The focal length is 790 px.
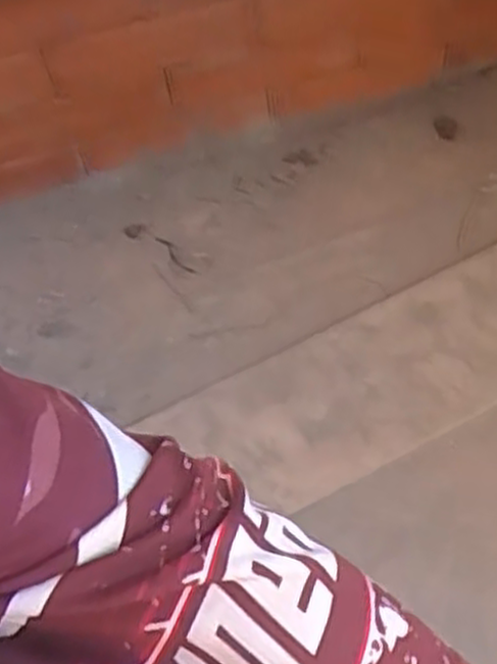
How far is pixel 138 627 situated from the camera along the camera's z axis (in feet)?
0.84

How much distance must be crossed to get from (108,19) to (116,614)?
695 millimetres

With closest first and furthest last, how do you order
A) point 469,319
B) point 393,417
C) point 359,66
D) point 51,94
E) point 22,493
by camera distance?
point 22,493 < point 393,417 < point 469,319 < point 51,94 < point 359,66

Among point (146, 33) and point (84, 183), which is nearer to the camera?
point (146, 33)

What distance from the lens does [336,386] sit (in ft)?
2.39

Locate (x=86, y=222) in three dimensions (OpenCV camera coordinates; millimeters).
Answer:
(-183, -124, 901)

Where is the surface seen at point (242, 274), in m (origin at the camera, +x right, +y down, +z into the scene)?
(-0.006, -0.063, 0.863)

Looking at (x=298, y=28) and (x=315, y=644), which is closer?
(x=315, y=644)

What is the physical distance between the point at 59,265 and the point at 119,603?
67.4 cm

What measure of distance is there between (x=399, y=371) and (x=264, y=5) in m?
0.41

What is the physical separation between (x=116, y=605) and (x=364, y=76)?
838mm

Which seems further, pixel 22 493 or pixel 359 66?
pixel 359 66

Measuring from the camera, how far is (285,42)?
891 mm

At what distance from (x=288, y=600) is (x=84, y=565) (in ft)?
0.22

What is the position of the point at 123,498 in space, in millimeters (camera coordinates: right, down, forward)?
(-40, 54, 256)

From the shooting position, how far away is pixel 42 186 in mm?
924

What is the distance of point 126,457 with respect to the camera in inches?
10.62

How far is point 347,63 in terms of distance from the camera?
0.94 metres

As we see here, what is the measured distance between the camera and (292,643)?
250 millimetres

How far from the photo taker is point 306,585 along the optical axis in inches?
10.11

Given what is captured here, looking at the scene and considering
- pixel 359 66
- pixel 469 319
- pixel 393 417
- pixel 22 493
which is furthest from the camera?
pixel 359 66

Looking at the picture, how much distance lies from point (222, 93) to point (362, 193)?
8.23 inches

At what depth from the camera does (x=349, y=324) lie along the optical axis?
0.79m
